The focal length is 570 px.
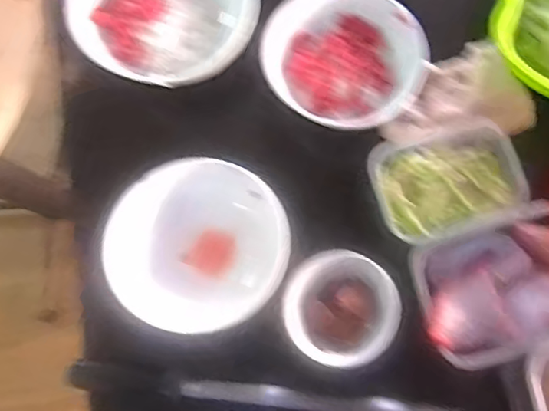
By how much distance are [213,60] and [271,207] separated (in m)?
0.18

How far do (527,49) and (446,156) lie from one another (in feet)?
0.53

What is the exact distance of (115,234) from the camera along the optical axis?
59.0 centimetres

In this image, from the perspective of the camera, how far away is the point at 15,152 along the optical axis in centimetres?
73.9

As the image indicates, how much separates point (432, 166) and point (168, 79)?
0.30 meters

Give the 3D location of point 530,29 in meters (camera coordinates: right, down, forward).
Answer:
(0.296, -0.204, 0.609)

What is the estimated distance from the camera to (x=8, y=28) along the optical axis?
0.71 meters

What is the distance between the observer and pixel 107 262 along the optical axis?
58.0 centimetres

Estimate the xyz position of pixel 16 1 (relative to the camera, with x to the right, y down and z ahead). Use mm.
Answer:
(-291, -238, 715)

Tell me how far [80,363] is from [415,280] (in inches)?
14.07

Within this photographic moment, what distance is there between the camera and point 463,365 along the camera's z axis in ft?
1.68

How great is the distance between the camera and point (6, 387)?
1.35 metres

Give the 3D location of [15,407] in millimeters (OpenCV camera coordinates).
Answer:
(-529, 423, 1341)

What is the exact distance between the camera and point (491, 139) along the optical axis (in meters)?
0.58

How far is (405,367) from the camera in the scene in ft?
2.29

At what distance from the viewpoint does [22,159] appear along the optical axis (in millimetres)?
743

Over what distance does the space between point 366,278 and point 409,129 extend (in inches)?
7.15
